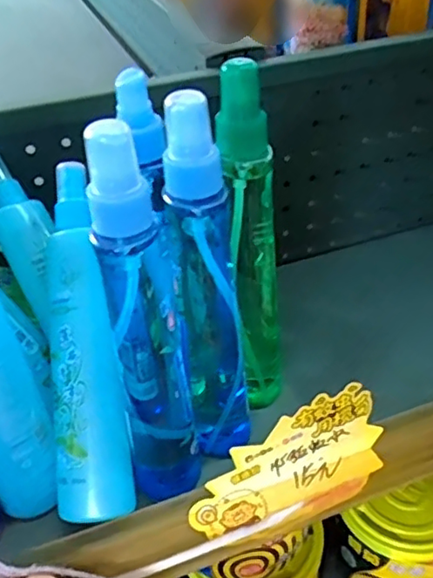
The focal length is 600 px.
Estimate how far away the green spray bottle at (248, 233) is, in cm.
36.6
